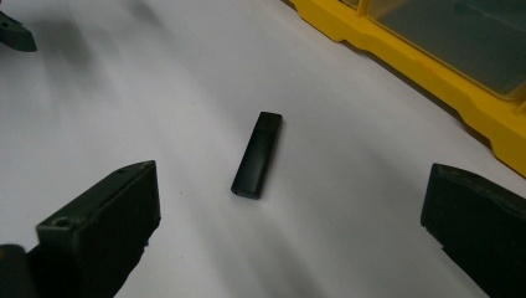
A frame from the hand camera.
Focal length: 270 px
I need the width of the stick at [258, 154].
About 1.7 cm across.
